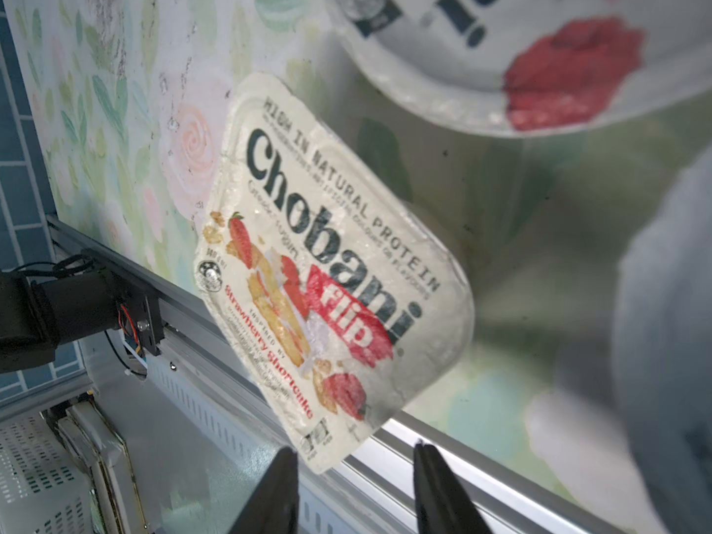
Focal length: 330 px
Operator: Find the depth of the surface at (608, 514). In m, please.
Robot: Approximately 0.113 m.
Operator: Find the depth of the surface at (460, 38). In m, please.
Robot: Approximately 0.061 m.
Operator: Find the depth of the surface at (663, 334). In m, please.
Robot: Approximately 0.092 m.
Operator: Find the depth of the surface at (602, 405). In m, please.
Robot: Approximately 0.105 m.
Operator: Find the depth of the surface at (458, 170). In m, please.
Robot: Approximately 0.116 m.
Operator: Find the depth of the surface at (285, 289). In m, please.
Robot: Approximately 0.122 m.
